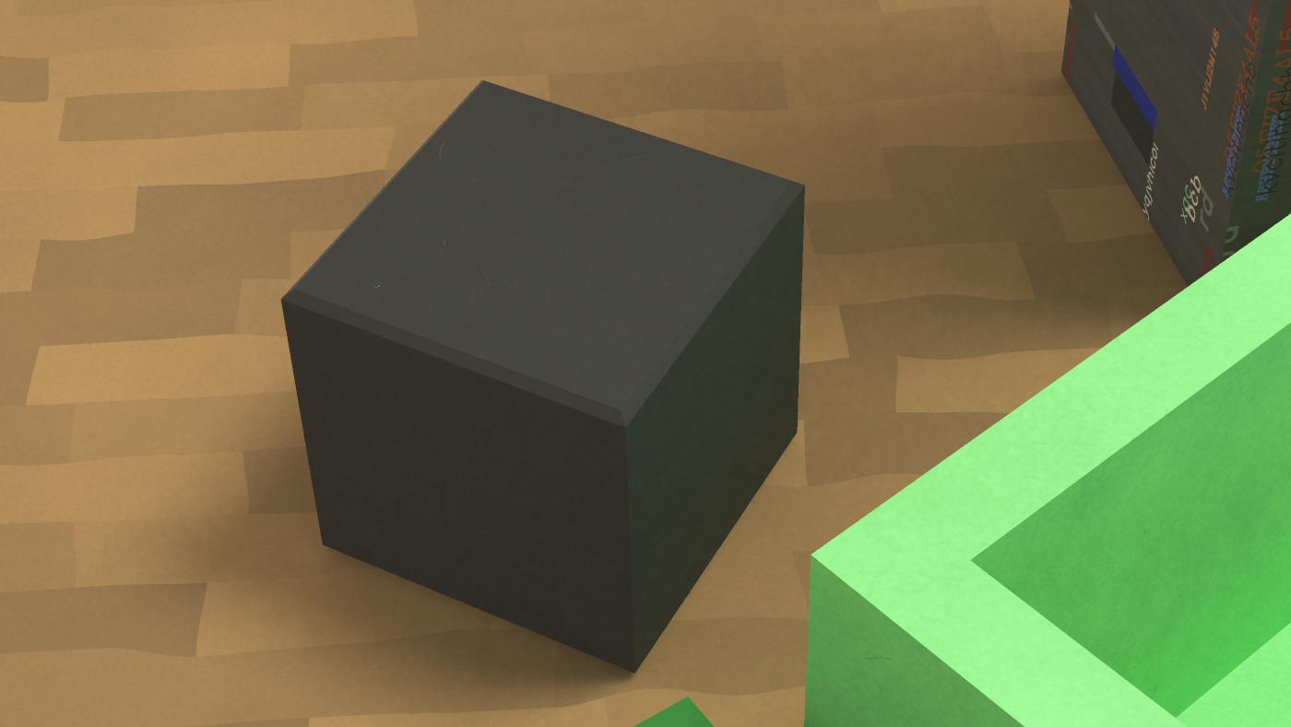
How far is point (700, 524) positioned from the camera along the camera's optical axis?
363mm

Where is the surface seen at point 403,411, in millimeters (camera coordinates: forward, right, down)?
(344, -33, 7)

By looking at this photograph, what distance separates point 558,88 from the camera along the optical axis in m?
0.456

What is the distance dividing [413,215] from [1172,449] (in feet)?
0.373

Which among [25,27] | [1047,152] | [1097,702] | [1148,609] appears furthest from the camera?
[25,27]

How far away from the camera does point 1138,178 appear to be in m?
0.427

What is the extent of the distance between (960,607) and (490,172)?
0.382 feet

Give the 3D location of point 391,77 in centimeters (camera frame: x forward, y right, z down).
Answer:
(46.0, -4.7, -5.3)

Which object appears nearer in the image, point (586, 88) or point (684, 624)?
point (684, 624)

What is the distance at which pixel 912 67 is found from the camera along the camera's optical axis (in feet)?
1.504

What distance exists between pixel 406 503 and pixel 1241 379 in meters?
0.122

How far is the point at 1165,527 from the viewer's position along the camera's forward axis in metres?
0.309

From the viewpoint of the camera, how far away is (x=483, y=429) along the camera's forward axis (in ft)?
1.108

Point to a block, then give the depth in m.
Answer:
[551,367], 0.329 m

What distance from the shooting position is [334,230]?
43.0cm

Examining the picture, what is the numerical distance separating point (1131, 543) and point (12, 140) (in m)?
0.234

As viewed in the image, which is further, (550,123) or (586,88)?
(586,88)

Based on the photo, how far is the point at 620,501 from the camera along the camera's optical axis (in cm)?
33.3
